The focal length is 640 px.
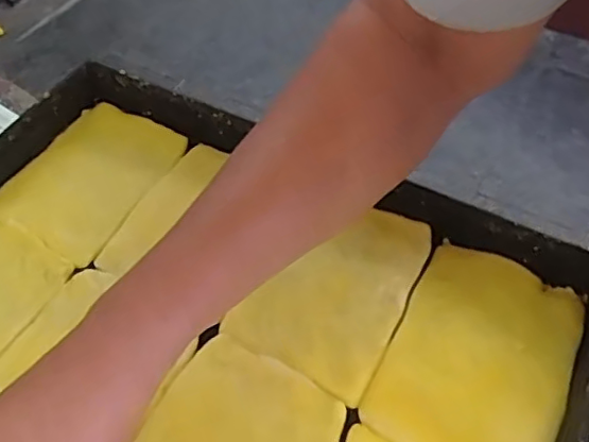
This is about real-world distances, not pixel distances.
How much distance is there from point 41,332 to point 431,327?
241 millimetres

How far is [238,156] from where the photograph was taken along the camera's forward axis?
341 mm

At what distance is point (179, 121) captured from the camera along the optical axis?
0.496 metres

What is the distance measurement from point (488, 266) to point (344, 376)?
132 mm

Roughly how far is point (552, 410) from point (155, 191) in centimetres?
28.8

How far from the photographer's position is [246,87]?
1.883 m

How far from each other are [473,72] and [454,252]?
134 millimetres

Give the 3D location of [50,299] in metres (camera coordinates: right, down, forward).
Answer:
(-0.156, 0.050, 0.398)

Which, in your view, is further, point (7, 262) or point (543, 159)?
point (543, 159)

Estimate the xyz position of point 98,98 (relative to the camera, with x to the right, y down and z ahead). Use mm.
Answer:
(-161, -101, 513)

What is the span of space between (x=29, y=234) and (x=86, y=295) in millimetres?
61

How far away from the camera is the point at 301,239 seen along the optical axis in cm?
34.5

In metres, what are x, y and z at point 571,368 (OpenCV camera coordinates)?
(0.162, 0.086, 0.391)

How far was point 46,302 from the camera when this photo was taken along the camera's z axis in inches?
15.62

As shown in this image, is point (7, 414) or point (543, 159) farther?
point (543, 159)

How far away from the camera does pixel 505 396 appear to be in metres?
0.381

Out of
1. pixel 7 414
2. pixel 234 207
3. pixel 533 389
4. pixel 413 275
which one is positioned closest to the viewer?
pixel 7 414

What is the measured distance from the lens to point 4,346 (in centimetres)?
37.7

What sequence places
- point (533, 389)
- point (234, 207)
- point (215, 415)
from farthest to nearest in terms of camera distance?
1. point (533, 389)
2. point (215, 415)
3. point (234, 207)

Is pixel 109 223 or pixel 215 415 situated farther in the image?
pixel 109 223

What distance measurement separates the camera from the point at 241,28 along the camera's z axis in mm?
1993

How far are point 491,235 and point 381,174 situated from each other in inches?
4.38

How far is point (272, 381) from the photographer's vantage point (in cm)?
36.9
